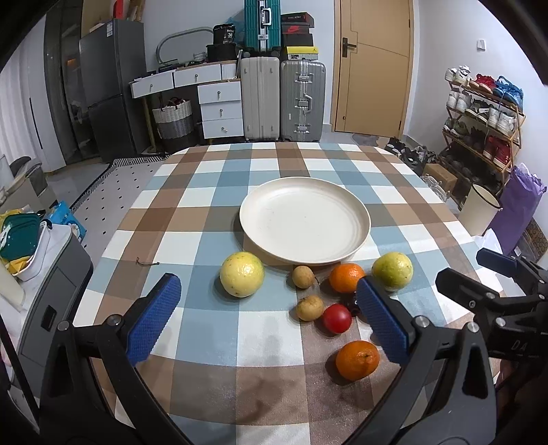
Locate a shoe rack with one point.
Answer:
(480, 119)

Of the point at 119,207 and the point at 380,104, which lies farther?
the point at 380,104

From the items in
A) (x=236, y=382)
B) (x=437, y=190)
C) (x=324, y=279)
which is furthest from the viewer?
(x=437, y=190)

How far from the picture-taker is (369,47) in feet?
5.402

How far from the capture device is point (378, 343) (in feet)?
0.570

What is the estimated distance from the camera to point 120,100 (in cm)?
152.7

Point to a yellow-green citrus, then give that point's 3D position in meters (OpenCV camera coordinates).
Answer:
[242,274], at (-0.026, 0.061, 0.208)

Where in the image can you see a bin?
(480, 212)

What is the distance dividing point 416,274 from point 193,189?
0.430m

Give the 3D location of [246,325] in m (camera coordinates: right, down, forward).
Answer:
(-0.023, 0.119, 0.203)

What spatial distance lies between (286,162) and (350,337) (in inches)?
16.30

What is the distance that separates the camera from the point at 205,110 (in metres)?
1.669

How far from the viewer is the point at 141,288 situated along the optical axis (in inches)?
9.14

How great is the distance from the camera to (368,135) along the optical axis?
2349 millimetres

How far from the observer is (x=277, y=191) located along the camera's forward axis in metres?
0.378

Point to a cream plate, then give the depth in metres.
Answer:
(305, 224), 0.322 metres

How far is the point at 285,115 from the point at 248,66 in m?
0.547

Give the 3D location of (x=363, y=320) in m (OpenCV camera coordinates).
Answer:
(0.108, 0.120, 0.199)

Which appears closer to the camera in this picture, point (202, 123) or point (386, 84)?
point (202, 123)

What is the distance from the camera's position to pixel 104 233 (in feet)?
3.425

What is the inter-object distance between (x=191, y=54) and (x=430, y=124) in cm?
289.8
